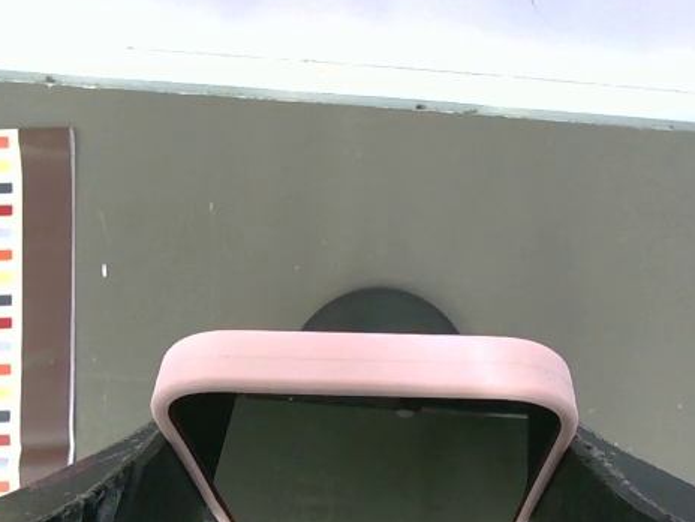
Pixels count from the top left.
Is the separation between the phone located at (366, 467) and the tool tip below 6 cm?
Yes.
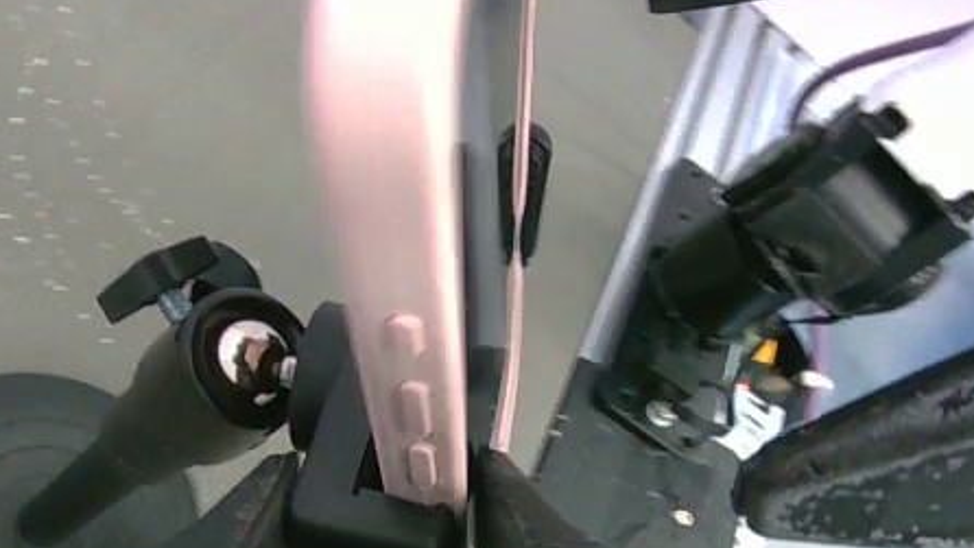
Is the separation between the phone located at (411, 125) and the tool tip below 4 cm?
No.
